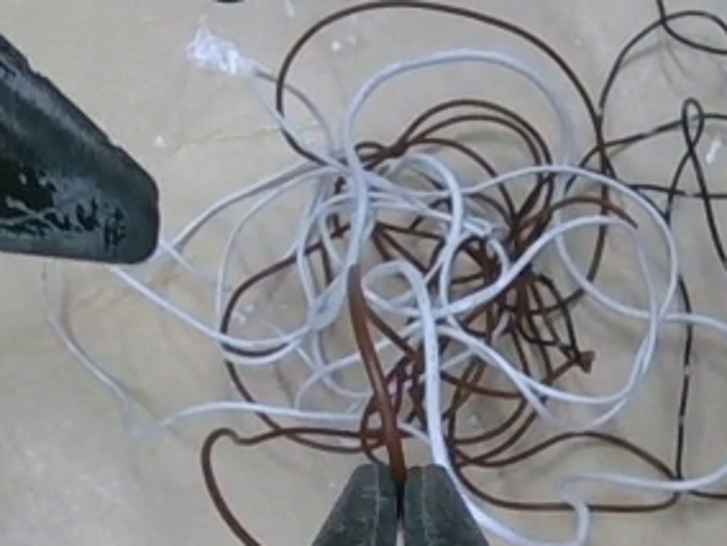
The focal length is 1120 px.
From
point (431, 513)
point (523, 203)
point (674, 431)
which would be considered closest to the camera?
point (431, 513)

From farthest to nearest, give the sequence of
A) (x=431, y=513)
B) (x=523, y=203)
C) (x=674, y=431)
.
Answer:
1. (x=523, y=203)
2. (x=674, y=431)
3. (x=431, y=513)

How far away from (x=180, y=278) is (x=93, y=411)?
0.05m

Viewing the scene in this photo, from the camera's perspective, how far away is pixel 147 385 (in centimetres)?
34.8

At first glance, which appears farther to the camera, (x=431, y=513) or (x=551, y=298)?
(x=551, y=298)

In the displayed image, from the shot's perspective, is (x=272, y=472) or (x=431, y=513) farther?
(x=272, y=472)

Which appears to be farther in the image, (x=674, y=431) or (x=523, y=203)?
(x=523, y=203)

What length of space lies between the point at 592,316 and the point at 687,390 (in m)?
0.04

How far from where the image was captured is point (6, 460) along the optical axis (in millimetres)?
349

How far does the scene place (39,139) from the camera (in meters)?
0.13

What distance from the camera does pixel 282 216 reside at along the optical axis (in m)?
0.35

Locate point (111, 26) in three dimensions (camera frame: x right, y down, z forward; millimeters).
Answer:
(-84, -81, 383)

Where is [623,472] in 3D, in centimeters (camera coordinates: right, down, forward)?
(7.5, 5.8, 31.6)

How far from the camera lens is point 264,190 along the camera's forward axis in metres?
0.36

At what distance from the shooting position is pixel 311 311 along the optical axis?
345mm

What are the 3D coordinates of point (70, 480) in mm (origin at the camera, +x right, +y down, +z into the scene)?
(-91, 65, 344)

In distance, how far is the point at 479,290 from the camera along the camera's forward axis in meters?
0.34

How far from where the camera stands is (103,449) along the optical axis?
1.132 ft

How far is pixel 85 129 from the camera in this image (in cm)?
13.5

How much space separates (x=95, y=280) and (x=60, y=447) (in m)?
0.05

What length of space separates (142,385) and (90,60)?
0.11 m

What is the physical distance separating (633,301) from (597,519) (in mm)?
65

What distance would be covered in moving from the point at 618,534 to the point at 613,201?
0.10m
